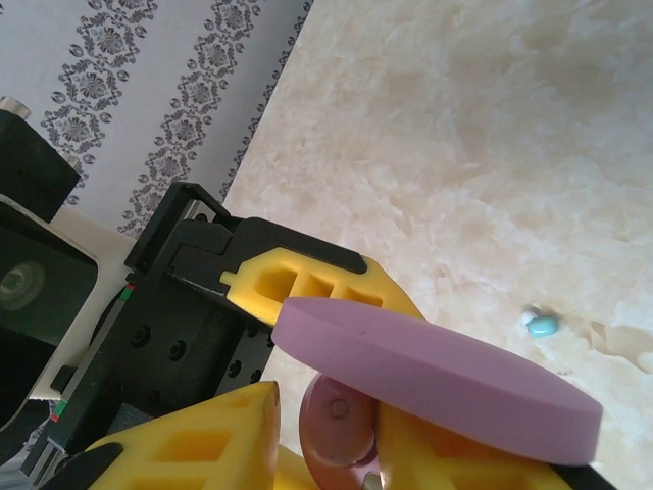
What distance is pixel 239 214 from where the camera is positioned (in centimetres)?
59.6

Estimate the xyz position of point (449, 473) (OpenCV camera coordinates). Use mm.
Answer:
(17, 32, 57)

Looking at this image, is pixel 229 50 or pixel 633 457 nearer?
pixel 633 457

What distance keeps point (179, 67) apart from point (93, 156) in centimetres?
17.2

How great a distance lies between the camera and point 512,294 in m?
0.341

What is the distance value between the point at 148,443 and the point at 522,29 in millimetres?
455

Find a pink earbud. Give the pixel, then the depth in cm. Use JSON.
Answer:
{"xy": [337, 419], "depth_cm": 9.3}

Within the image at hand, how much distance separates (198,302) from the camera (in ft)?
0.424

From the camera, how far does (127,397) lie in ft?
0.360

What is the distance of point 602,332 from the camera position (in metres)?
0.297

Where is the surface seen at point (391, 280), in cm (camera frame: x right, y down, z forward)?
(1.7, 0.8, 10.8)

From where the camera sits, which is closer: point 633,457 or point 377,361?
point 377,361

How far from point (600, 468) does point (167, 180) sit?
61.7 centimetres

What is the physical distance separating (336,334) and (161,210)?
8.8 cm

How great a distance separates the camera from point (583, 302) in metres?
0.308

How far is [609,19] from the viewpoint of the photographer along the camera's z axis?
33.6 cm

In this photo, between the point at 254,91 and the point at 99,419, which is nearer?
the point at 99,419

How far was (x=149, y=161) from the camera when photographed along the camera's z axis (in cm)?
59.3
